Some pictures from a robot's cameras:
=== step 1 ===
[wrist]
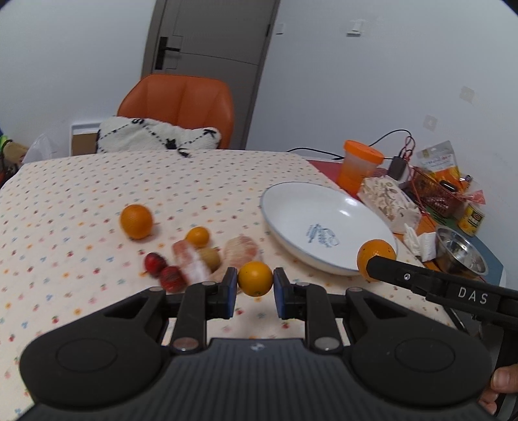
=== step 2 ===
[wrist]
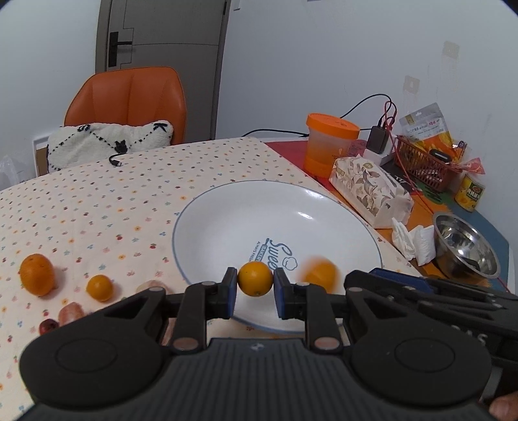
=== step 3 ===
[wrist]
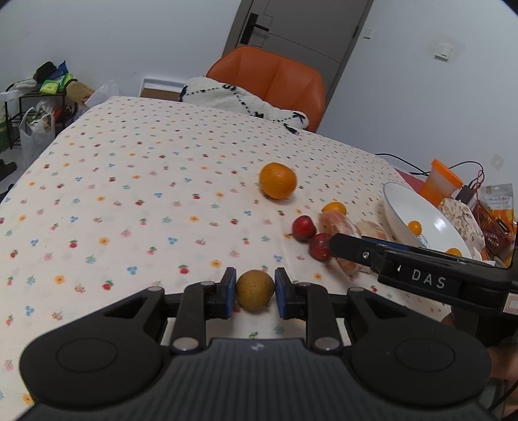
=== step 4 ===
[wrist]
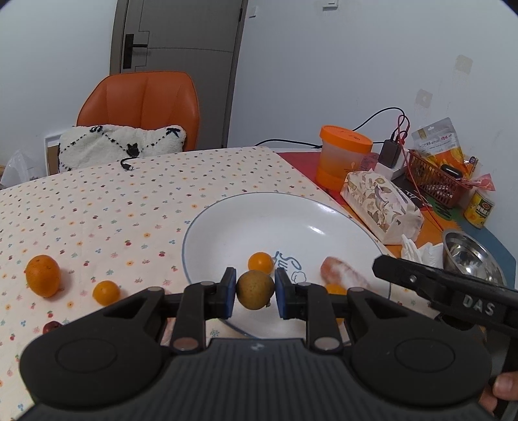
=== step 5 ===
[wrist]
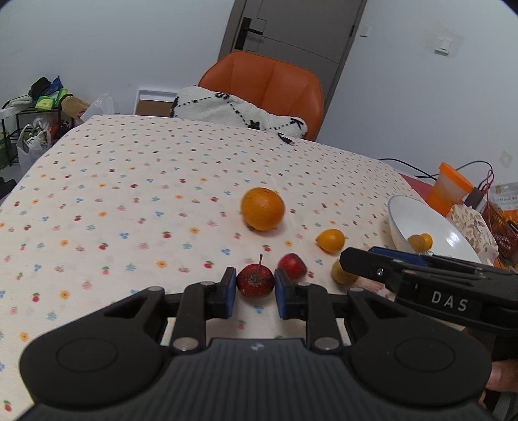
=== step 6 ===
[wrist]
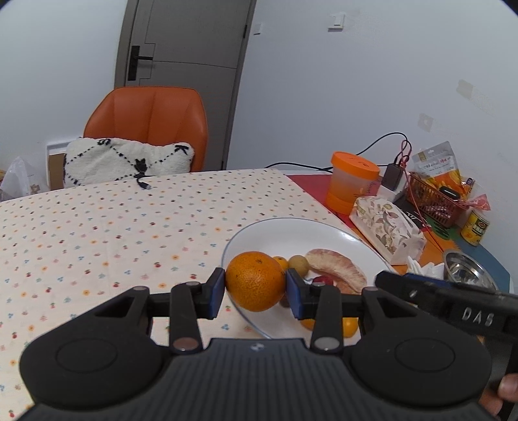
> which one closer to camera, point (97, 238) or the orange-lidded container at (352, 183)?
Point (97, 238).
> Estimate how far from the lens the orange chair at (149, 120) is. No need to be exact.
Approx. 78 centimeters.
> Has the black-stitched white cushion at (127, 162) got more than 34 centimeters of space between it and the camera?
Yes.
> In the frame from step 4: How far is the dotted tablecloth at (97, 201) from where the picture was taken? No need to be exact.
Approx. 30 centimeters.
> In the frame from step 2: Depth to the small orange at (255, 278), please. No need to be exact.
Approx. 15 centimeters.
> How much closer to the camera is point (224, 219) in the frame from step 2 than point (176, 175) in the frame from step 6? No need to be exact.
20 centimeters.
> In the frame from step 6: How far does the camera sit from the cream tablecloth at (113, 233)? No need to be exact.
Approx. 29 centimeters.
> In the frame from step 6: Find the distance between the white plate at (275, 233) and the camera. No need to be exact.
Approx. 31 centimeters.
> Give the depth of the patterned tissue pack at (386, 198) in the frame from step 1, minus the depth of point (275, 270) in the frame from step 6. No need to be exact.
27 centimeters.
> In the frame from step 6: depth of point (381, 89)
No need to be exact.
Approx. 74 centimeters.
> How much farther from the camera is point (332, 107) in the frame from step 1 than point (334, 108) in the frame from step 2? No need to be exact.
23 centimeters.
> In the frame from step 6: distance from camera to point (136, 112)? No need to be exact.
Approx. 75 centimeters.
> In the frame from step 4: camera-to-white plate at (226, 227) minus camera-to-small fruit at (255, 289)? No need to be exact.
Approx. 13 centimeters.
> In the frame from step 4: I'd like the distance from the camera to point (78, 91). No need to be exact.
Approx. 103 centimeters.
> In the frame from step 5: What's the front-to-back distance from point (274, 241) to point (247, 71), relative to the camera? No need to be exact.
Approx. 58 centimeters.
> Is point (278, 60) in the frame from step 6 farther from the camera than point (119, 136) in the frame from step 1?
Yes.
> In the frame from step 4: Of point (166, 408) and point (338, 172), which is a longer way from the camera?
Point (338, 172).
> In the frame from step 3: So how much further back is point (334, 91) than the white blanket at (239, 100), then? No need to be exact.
Approx. 85 centimeters.
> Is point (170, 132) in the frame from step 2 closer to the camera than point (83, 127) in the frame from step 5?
No.
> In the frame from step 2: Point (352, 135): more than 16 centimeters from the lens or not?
Yes.
